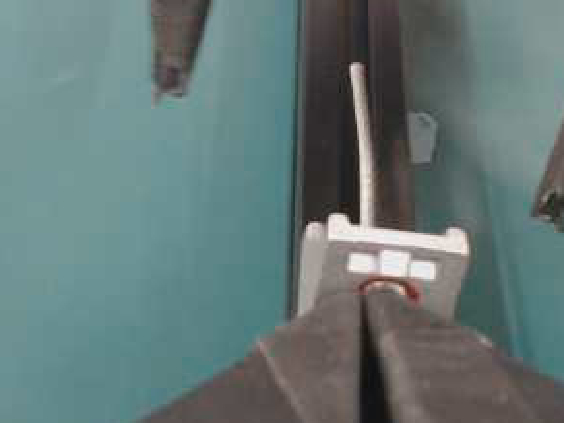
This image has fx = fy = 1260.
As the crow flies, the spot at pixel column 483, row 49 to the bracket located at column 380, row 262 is 6.0 inches.
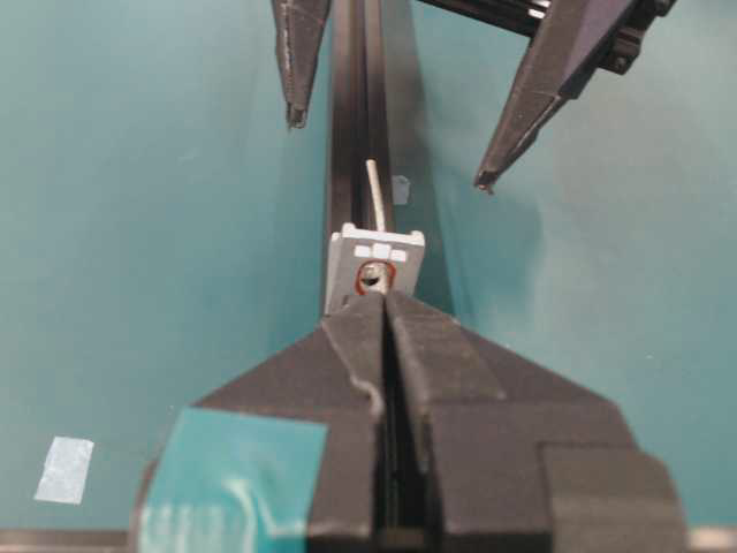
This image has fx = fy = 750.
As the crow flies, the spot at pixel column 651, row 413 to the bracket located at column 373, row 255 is 4.6 inches.
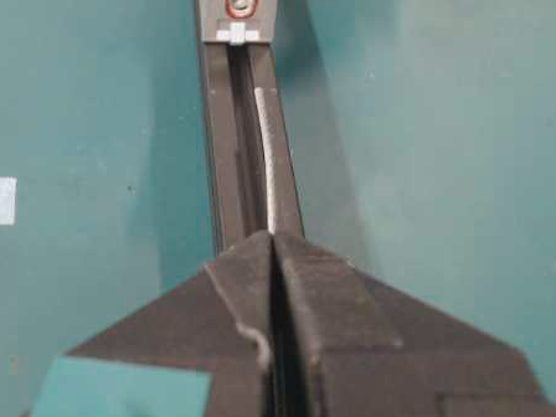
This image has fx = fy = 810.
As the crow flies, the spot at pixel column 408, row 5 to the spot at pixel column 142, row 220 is 5.9 inches.
